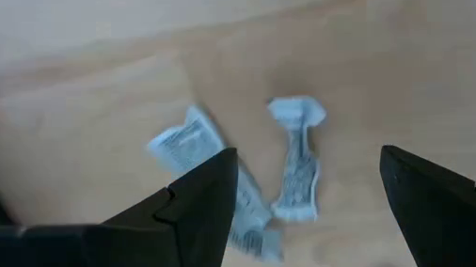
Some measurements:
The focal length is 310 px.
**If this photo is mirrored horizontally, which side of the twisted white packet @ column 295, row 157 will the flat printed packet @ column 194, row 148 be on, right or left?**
right

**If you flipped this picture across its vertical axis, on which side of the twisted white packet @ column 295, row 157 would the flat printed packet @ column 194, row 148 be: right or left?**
right

